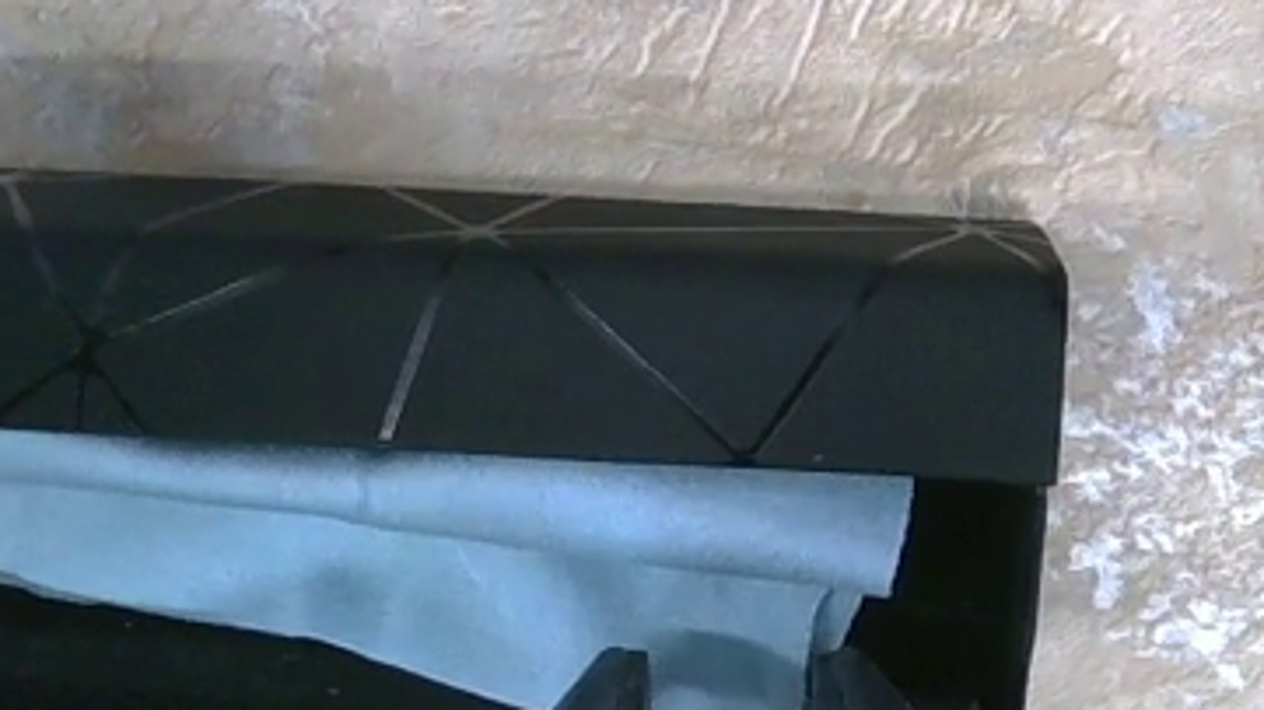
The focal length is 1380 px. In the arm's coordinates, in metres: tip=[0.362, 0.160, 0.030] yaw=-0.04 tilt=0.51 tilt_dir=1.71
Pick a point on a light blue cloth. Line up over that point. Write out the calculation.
Light blue cloth: pixel (481, 578)
Spot straight below the gripper: (730, 674)
Gap right in the picture ≈ -0.028 m
Gap up in the picture ≈ 0.007 m
Picture right, in the arm's axes = (cos(yaw), sin(yaw)) = (cos(-0.04), sin(-0.04)) = (0.999, -0.040)
Picture up, in the arm's axes = (-sin(yaw), cos(yaw)) = (0.040, 0.999)
Move = gap right × picture right + gap up × picture up = -0.028 × (0.999, -0.040) + 0.007 × (0.040, 0.999) = (-0.028, 0.008) m
Goal = tip + move = (0.362, 0.160) + (-0.028, 0.008) = (0.334, 0.168) m
Length of the move = √((-0.028)² + 0.008²) = 0.029 m
Lined up to begin with (within 0.02 m)? 0.029 ≥ 0.02, so no
